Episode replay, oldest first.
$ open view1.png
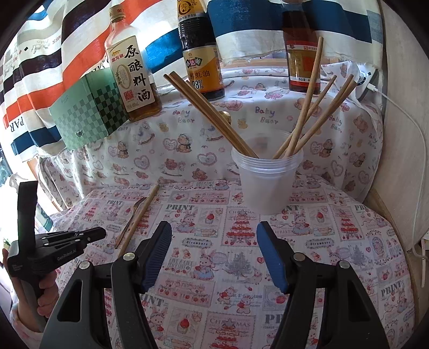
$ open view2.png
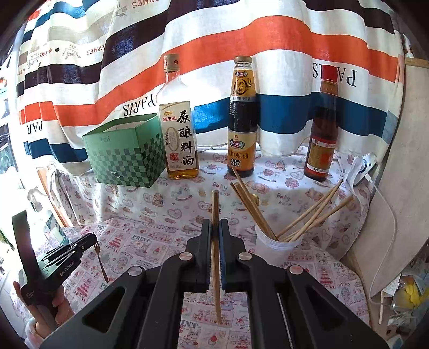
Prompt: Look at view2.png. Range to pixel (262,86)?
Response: Roughly 23.4 centimetres from the viewpoint.

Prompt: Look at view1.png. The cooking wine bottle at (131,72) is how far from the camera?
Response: Its depth is about 21.1 centimetres.

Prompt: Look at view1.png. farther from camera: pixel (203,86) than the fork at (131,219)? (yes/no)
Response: no

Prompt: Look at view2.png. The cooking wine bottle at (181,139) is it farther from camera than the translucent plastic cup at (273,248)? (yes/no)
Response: yes

